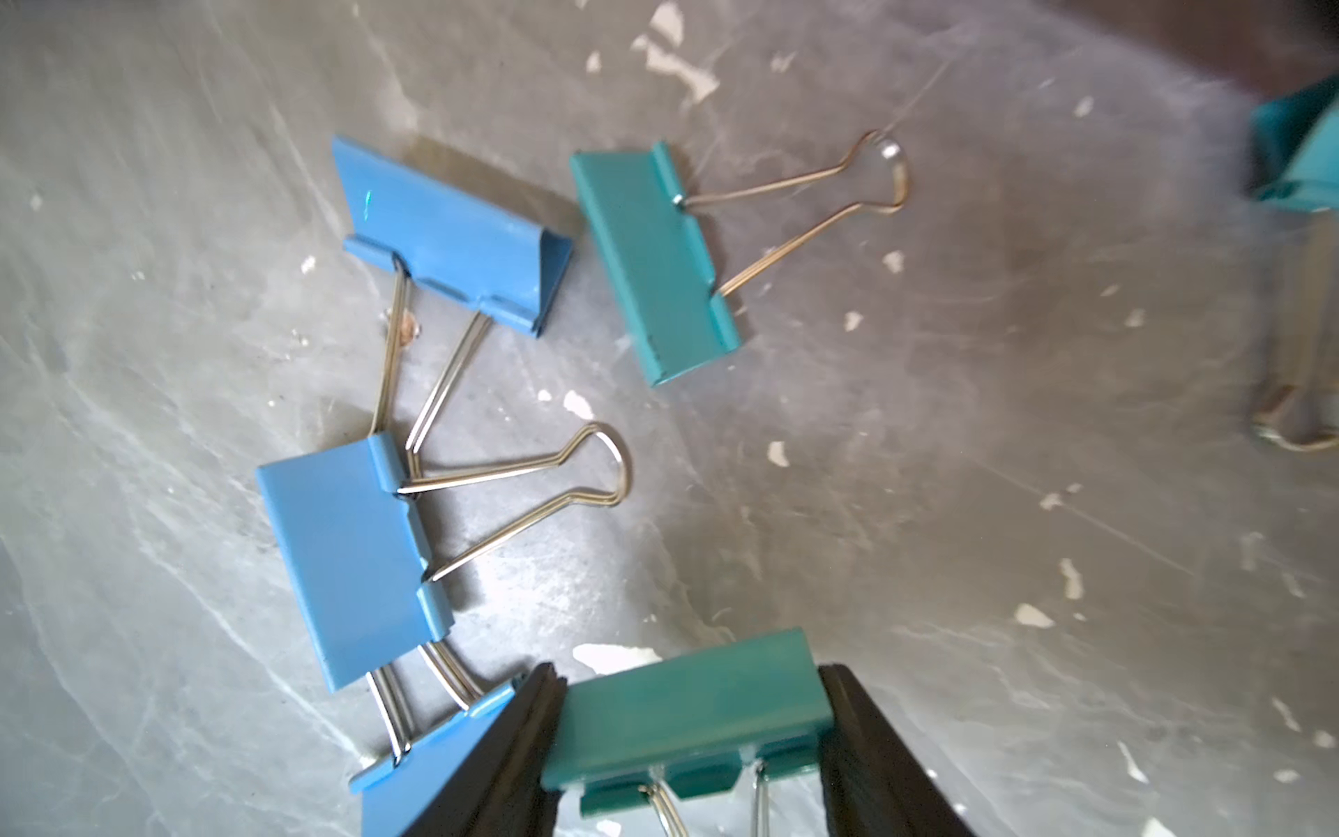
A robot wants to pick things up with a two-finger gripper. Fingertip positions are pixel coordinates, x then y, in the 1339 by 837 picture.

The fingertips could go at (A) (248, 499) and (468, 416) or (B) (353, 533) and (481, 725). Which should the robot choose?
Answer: A

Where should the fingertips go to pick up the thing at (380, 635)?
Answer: [[299, 385], [441, 710]]

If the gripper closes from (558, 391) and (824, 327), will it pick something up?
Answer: Yes

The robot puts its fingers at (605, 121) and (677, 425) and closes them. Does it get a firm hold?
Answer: Yes

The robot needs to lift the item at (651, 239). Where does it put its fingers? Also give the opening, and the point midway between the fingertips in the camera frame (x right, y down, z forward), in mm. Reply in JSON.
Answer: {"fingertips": [[560, 108], [744, 435]], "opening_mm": 90, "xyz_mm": [-7, -35, 120]}

